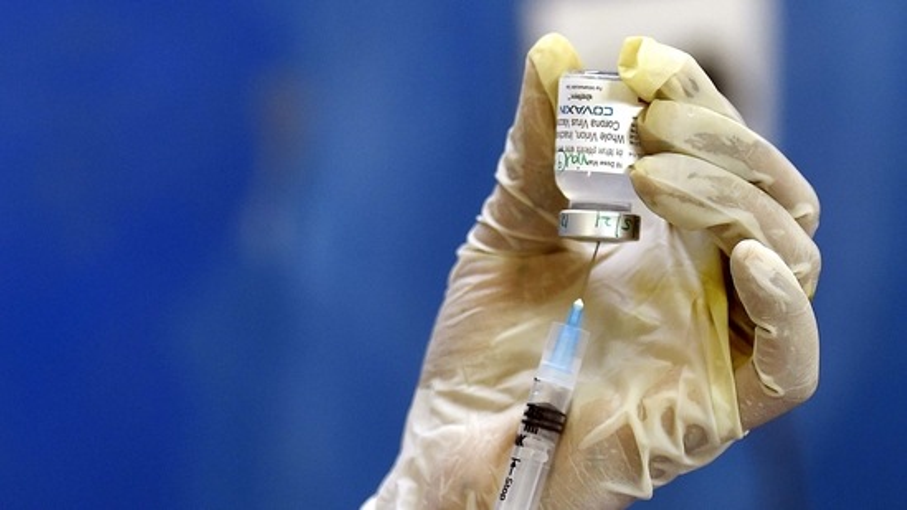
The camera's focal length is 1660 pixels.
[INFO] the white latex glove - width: 91 mm
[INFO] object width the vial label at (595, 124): 24 mm
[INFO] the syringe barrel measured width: 10 mm
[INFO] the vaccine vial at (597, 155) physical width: 20 mm
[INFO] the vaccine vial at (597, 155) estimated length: 40 mm
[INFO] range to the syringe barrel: 425 mm
